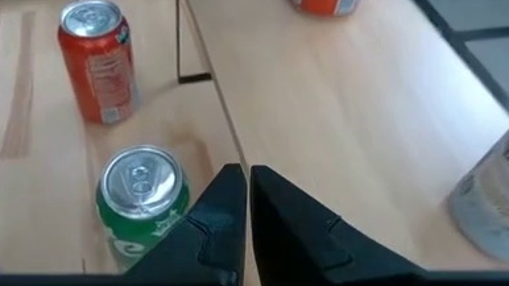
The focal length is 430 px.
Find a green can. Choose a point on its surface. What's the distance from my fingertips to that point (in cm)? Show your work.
Where the fingertips would meet: pixel (256, 186), depth ≈ 10.9 cm
Green can: pixel (143, 187), depth ≈ 27.5 cm
Ahead = object depth − fingertip depth = 27.5 − 10.9 = 16.6 cm
Right of the fingertips ≈ -5.7 cm
Down from the fingertips ≈ 2.9 cm
Distance = √(ahead² + right² + down²) = √(16.6² + (-5.7)² + 2.9²) = 17.8 cm
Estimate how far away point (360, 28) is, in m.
0.357
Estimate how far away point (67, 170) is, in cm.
42.2
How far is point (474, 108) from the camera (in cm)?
30.3
